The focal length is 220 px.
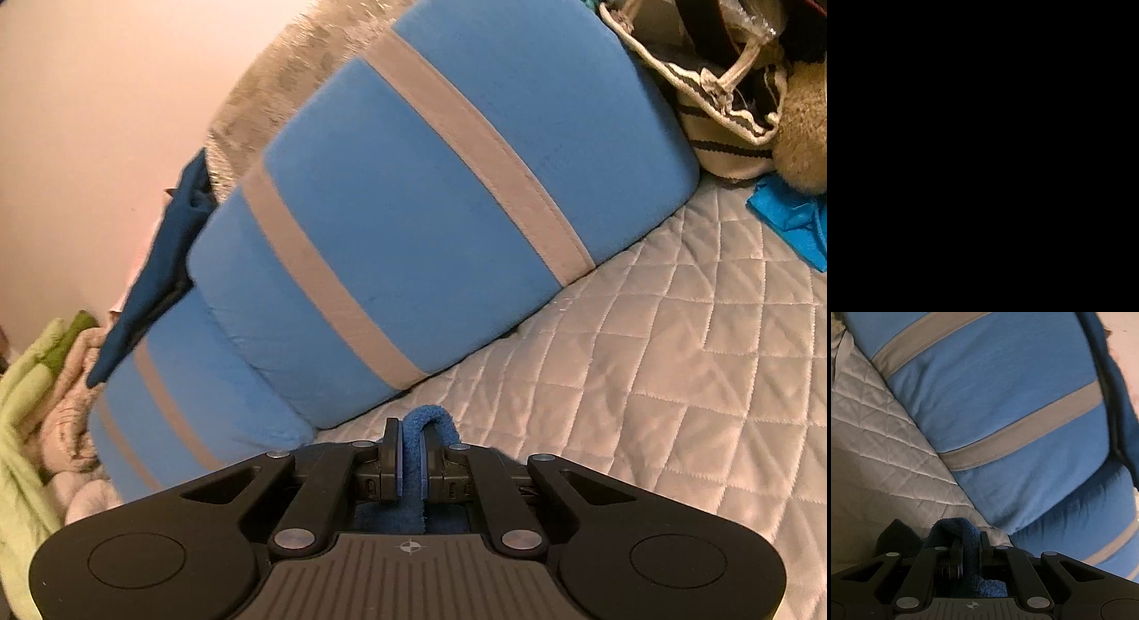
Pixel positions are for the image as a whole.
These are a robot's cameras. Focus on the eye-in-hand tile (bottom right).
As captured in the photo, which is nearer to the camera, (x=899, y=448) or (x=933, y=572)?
(x=933, y=572)

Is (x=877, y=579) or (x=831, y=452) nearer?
(x=877, y=579)

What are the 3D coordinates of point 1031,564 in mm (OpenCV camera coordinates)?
(21, 42, 86)

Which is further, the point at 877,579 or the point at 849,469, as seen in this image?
the point at 849,469

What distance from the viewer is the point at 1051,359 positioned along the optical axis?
0.282 m

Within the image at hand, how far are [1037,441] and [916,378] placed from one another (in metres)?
0.202

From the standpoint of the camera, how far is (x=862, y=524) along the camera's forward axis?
0.193 m

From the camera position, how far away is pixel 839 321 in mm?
208

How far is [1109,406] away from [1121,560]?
0.396 metres

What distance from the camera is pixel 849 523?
0.181 metres

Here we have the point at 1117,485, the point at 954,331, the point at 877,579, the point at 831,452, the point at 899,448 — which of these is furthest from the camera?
the point at 1117,485

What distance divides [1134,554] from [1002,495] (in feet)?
1.472

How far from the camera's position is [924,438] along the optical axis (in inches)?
13.45

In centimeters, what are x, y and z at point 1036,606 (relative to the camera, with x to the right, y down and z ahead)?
(1.6, 4.0, 5.3)

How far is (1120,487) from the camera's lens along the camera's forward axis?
409 mm

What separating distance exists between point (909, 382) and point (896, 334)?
2.89 inches

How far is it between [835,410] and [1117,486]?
0.513 metres

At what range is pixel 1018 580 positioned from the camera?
6.7 cm

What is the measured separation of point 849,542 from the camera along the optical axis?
171 millimetres

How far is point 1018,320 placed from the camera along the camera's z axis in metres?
0.248

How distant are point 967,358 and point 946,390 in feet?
0.173

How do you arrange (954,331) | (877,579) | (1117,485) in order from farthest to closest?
(1117,485)
(954,331)
(877,579)

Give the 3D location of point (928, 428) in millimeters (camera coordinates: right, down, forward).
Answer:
(-86, -57, 325)
